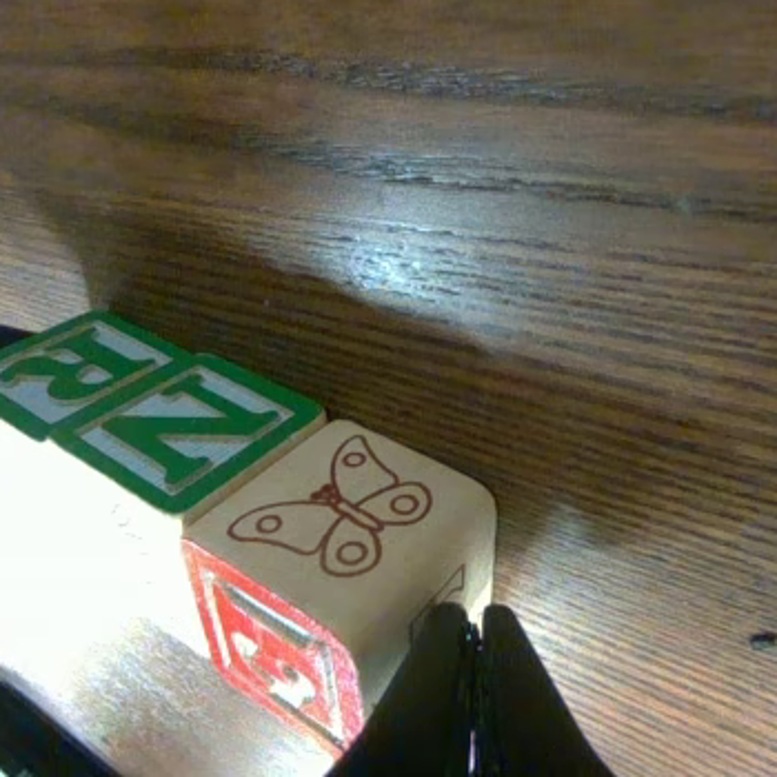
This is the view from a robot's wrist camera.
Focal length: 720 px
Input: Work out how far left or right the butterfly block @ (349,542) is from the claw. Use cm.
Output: Left: 1.5cm.
